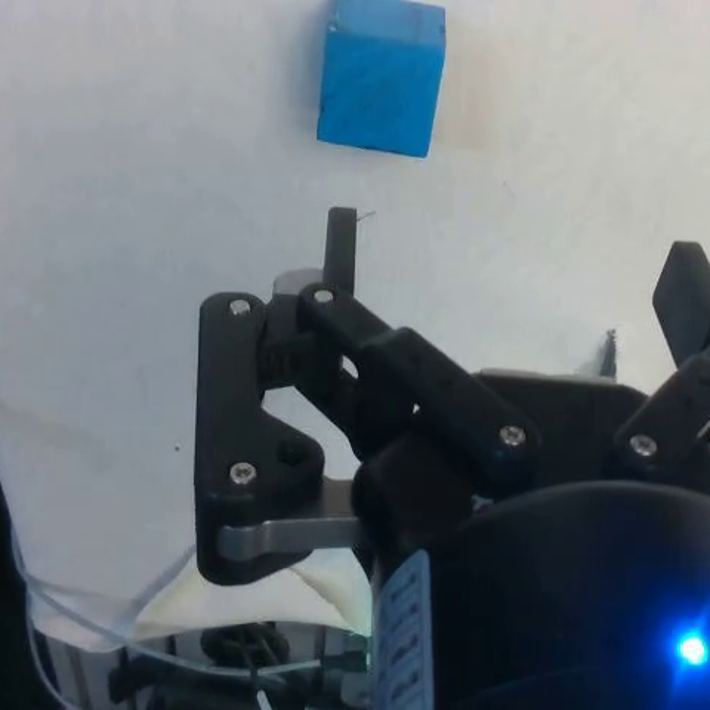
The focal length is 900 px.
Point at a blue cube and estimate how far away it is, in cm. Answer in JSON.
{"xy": [385, 48], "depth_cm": 36.2}
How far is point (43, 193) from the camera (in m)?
0.47
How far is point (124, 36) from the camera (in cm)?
41.9
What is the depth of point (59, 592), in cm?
68.8
